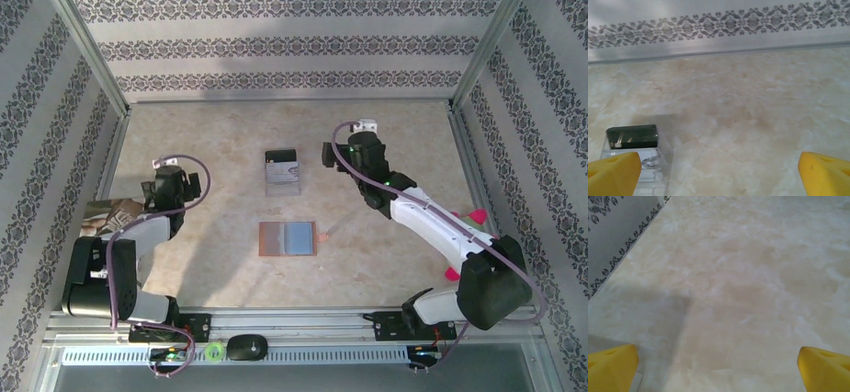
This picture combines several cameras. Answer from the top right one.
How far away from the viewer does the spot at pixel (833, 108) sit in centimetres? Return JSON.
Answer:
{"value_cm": 32.6}
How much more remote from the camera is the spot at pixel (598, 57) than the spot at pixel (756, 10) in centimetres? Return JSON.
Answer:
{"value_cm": 13.5}
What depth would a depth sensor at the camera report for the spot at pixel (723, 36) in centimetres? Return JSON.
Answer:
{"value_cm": 45.7}
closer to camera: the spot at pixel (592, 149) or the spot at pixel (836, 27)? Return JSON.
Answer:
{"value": "spot at pixel (592, 149)"}
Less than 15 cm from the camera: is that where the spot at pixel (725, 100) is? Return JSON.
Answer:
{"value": false}
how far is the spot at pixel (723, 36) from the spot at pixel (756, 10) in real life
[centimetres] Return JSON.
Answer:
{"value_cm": 10.7}
